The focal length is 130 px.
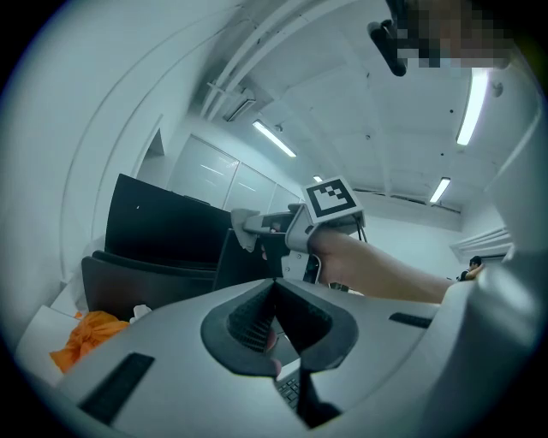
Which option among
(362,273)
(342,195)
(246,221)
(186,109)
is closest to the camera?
(362,273)

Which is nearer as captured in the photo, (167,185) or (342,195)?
(342,195)

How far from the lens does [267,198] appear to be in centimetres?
342.7

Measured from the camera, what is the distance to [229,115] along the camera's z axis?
2210 mm

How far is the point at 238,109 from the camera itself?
1989 mm

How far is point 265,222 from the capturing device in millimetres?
203

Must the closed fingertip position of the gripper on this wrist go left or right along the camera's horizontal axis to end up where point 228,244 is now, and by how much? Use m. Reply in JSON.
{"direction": "left", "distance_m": 0.092}

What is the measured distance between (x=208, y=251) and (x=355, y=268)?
1.639ft

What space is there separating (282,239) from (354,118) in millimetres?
3042

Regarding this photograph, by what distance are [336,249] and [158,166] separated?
274.0cm

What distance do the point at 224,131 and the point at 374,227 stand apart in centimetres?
521.4

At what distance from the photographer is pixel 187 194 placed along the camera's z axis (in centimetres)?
216.0

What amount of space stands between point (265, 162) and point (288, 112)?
4.334 feet

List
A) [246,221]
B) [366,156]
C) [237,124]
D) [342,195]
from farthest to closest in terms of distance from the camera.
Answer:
[366,156] → [237,124] → [246,221] → [342,195]

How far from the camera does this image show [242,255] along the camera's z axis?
9.91 inches

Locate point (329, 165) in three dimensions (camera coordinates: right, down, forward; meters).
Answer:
(1.851, -1.688, 3.898)

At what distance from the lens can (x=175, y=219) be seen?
1.217ft

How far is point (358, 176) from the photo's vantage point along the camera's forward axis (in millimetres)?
3811

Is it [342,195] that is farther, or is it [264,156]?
[264,156]

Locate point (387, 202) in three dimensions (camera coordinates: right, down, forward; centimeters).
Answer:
(403.6, -51.0, 367.7)

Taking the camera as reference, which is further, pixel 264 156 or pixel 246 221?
pixel 264 156

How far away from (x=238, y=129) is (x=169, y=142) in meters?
1.489

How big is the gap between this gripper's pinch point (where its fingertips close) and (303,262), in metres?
0.053

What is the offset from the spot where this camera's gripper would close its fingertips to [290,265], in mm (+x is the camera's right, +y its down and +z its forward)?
(15, 11, 52)

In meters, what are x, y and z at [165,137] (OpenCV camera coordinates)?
(-1.482, -1.103, 1.316)

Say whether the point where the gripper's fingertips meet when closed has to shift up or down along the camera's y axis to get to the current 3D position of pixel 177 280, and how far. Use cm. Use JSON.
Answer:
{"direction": "down", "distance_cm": 11.7}

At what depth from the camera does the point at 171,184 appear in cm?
194.6
